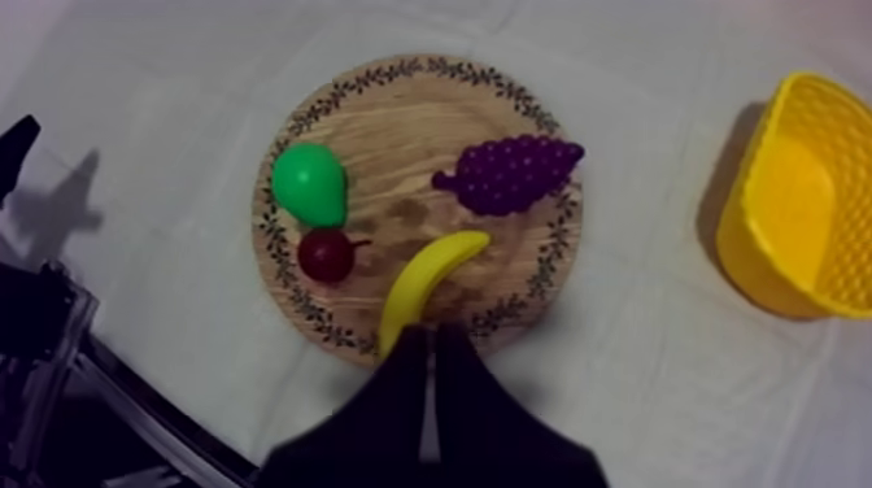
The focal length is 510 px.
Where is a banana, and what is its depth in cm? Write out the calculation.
Position in the image: (456, 245)
Endpoints: (379, 330), (467, 231)
Size in pixels = √((467 - 379)² + (330 - 231)²) = 132 px
Real size ≈ 10.7 cm
Distance = focal length × real size / size in pixels = 510 × 10.7 / 132 = 41.3 cm
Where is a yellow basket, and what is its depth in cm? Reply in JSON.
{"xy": [794, 229], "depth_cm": 42.8}
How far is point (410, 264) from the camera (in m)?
0.403
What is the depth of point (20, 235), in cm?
46.5
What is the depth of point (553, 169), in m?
0.408
